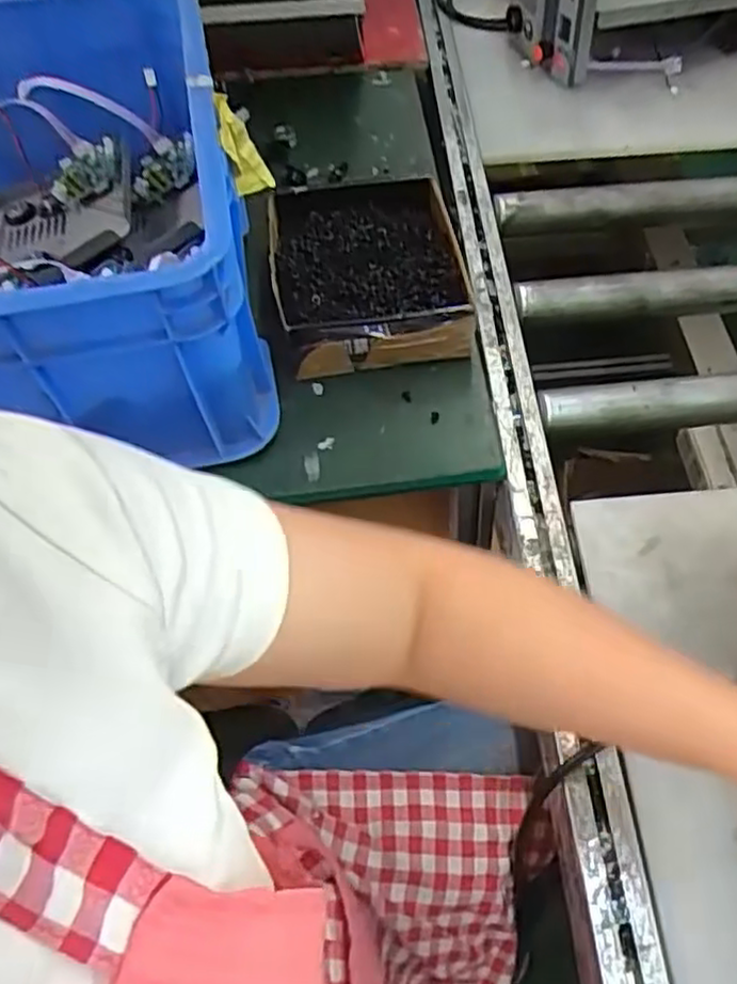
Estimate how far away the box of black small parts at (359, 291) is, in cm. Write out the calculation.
Edge pixels: (271, 290), (463, 261)
Physical size ≈ 18.5 cm
Size in the image = √((463 − 271)² + (290 − 261)²) = 194 px
Focal length ≈ 740 px
Depth = focal length × physical size / size in the image = 740 × 18.5 / 194 = 70.6 cm
